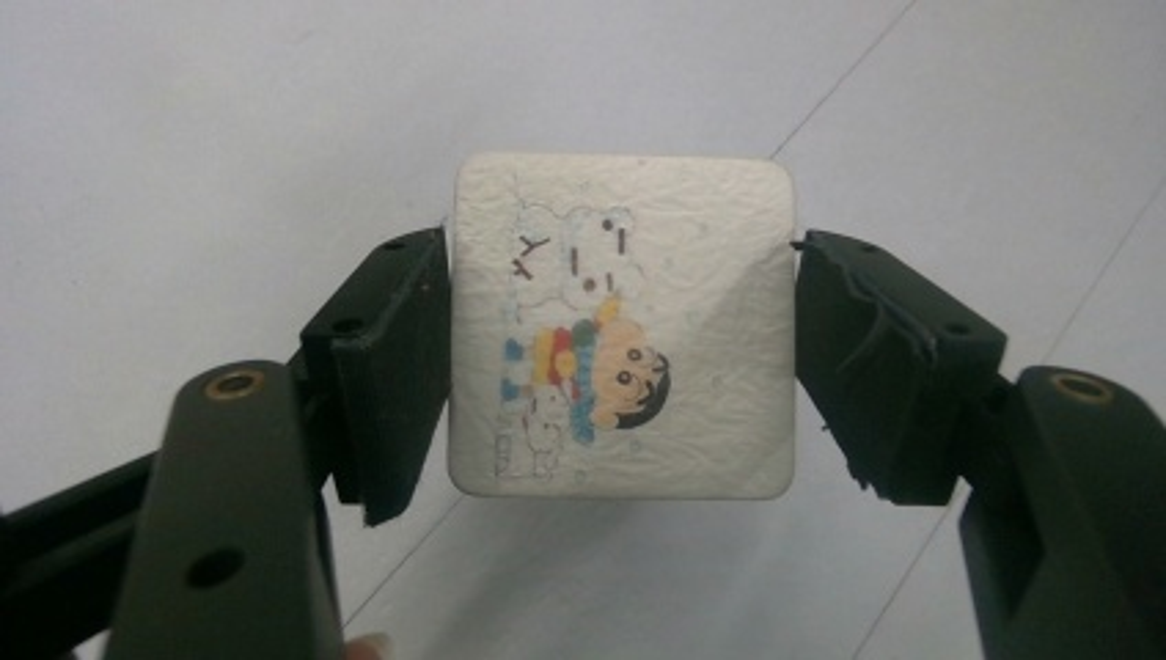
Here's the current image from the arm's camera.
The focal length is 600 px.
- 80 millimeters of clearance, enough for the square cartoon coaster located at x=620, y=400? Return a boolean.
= true
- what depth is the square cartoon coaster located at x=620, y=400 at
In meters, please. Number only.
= 0.101
